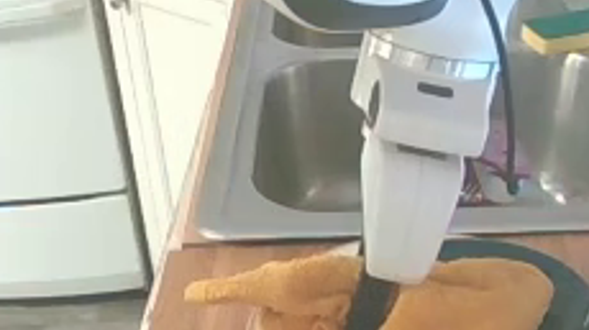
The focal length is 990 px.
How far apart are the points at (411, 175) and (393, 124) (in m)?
0.031
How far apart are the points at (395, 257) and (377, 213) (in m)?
0.028
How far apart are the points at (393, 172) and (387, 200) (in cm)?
1.6
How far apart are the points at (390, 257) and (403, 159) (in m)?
0.057
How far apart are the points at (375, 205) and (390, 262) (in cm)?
3.5
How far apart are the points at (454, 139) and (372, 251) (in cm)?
7.9
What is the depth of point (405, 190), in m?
0.563
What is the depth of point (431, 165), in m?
0.565
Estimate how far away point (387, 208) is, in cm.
56.6
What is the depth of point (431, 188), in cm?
56.2
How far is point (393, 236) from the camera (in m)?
0.571
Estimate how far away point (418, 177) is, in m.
0.562
